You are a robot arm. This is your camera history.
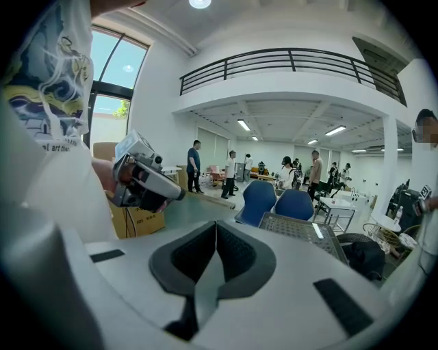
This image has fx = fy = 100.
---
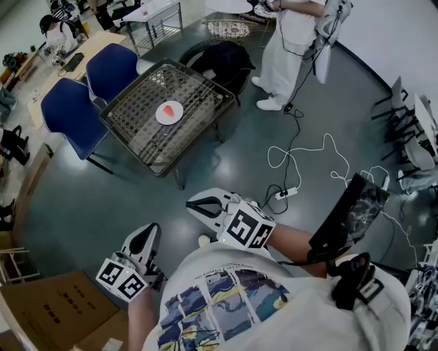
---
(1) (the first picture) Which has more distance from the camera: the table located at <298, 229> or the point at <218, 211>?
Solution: point at <218, 211>
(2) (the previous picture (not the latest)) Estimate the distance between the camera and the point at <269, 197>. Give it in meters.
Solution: 1.21
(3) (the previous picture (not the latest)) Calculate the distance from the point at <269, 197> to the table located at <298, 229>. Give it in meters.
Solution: 0.62
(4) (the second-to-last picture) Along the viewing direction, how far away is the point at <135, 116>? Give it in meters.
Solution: 1.82
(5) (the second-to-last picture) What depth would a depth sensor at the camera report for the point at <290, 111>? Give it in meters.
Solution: 2.35
